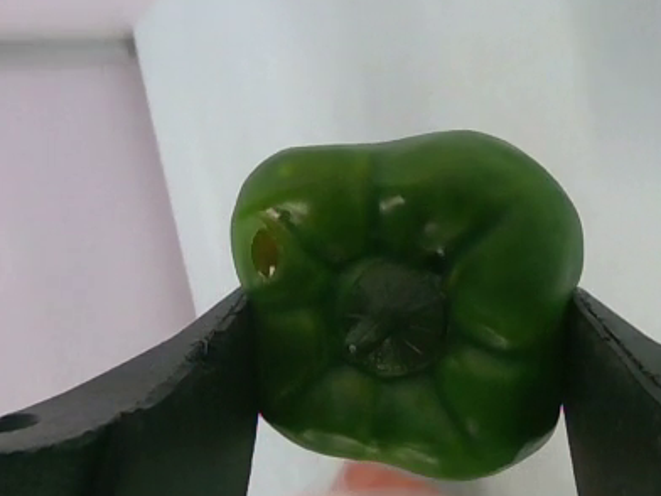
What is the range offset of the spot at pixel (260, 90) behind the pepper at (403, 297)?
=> 53.7 cm.
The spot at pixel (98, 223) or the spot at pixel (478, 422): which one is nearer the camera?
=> The spot at pixel (478, 422).
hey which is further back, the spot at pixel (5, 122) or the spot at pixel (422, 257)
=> The spot at pixel (5, 122).
